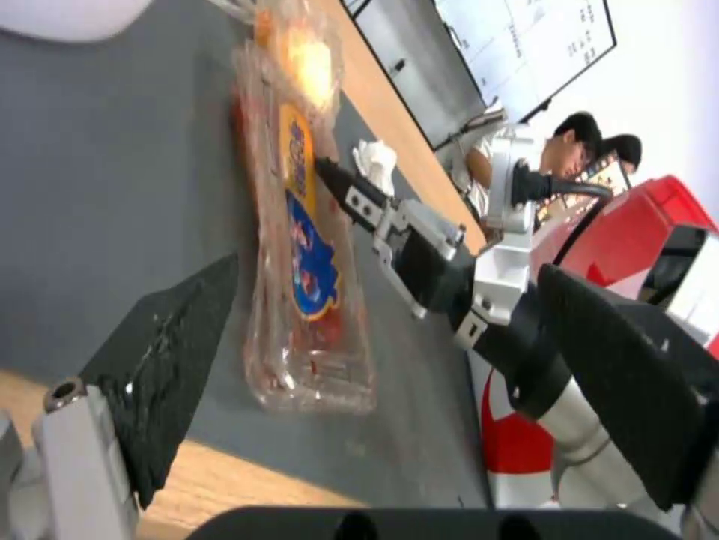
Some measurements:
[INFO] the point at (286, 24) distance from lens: 31 cm
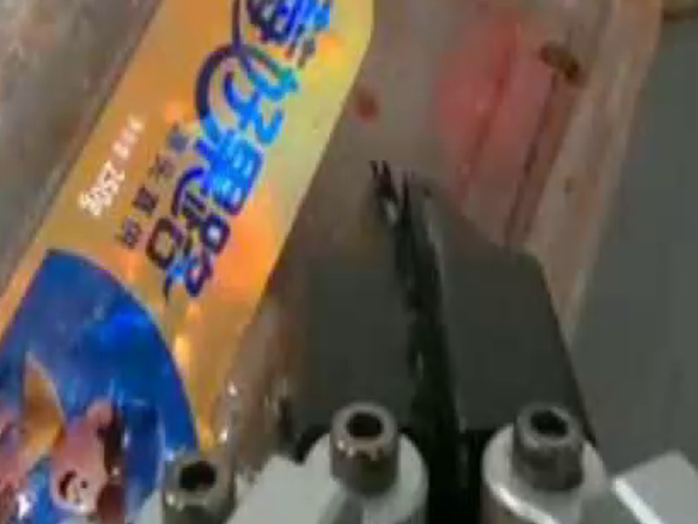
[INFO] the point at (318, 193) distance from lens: 14 cm
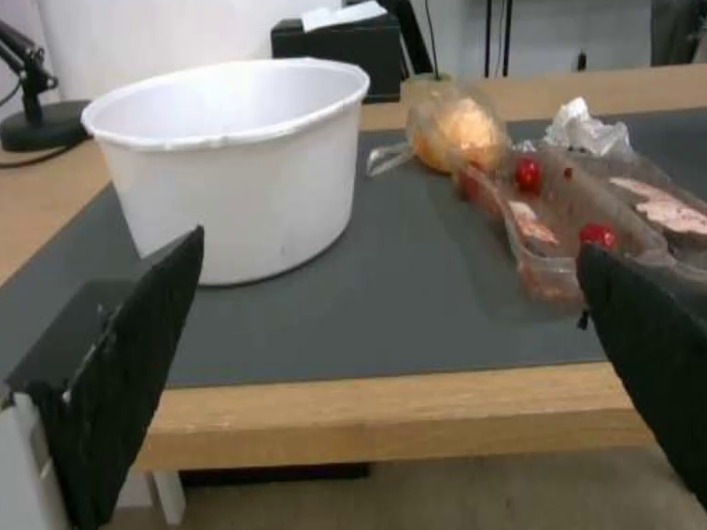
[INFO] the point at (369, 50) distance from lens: 68 cm
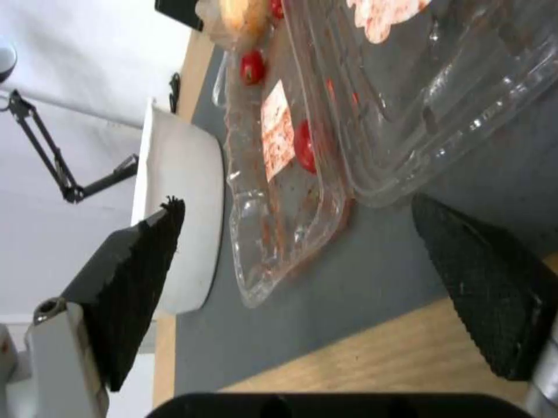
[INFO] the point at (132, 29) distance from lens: 71 cm
